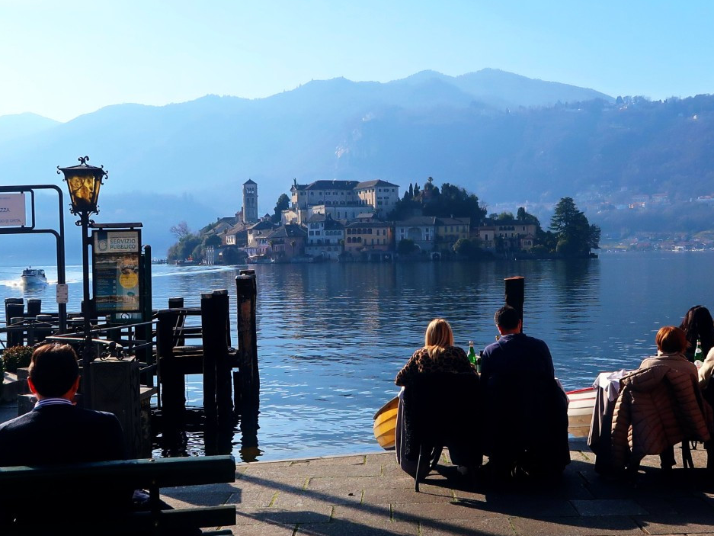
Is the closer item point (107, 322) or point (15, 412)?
point (15, 412)

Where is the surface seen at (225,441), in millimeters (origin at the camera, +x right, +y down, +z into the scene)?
(-2213, 2930, 17433)

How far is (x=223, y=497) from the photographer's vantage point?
7882 mm

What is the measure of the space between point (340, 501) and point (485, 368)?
1492 millimetres

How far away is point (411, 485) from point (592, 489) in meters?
1.43

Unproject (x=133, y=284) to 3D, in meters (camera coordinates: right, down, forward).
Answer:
(-4.67, 0.36, 21.85)

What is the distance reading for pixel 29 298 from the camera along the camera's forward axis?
102ft

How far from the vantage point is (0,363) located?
14779 millimetres

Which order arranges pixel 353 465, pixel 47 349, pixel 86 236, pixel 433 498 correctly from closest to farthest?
pixel 47 349
pixel 433 498
pixel 353 465
pixel 86 236

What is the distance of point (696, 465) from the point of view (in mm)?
8650

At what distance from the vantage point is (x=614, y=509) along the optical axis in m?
7.09

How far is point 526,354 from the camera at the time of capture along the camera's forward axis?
778cm

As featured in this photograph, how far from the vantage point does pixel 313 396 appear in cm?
3130

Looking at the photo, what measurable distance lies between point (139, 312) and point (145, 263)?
469 centimetres

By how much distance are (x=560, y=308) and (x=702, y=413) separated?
63.3 meters

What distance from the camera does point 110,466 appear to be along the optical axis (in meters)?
4.04

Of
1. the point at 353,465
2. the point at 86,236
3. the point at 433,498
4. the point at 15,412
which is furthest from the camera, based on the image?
the point at 86,236

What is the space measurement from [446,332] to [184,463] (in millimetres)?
4199

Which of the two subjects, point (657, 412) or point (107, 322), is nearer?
point (657, 412)

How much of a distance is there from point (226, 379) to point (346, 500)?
35.9 feet

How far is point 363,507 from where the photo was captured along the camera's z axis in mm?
7375

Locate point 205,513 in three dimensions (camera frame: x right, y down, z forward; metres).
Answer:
(-0.62, 1.02, 4.27)
